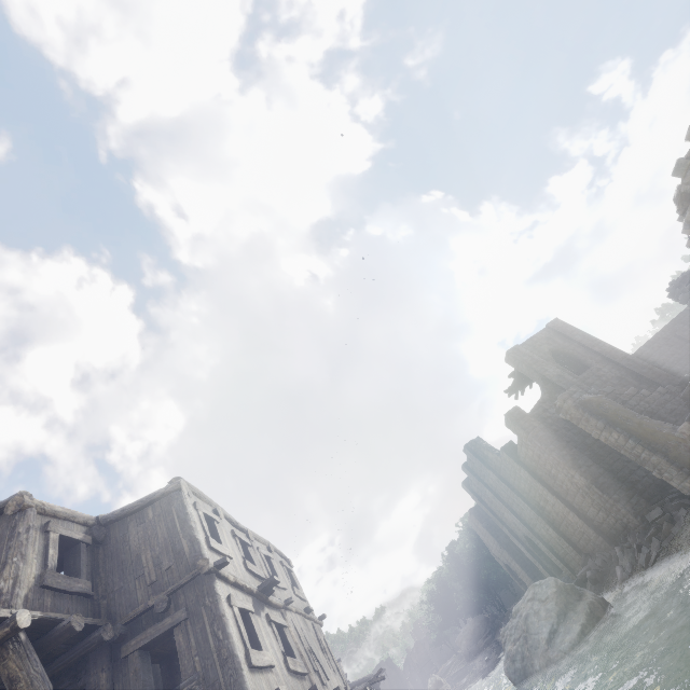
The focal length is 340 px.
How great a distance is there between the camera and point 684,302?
24.0 meters

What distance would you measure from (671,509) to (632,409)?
213 inches

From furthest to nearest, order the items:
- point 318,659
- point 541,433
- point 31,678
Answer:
point 541,433
point 318,659
point 31,678

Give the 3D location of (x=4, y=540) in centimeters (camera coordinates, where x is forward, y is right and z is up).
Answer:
(688, -678, -390)

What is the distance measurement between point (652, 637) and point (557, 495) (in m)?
12.6

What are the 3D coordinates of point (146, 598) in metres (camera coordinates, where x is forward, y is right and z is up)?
(7.63, -4.40, -5.62)

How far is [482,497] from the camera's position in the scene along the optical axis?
3866 centimetres

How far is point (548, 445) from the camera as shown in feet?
74.3

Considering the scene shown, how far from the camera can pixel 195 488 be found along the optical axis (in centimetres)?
1033

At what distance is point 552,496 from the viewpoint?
25.2 m

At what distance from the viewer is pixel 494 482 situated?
33594mm

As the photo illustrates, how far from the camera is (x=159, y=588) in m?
7.74

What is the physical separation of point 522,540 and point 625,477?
1921 centimetres

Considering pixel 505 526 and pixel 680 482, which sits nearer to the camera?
pixel 680 482

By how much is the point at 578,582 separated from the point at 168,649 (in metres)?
27.8

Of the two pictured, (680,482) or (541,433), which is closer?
(680,482)

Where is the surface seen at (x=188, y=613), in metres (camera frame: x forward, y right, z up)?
(7.25, -3.29, -5.65)

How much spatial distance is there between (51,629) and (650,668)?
1703 centimetres

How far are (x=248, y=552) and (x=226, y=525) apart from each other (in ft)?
4.25

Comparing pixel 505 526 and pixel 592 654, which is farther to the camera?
pixel 505 526

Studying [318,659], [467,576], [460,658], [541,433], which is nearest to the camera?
[318,659]

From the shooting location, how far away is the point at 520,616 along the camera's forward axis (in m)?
21.0

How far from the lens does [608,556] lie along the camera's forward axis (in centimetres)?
2280
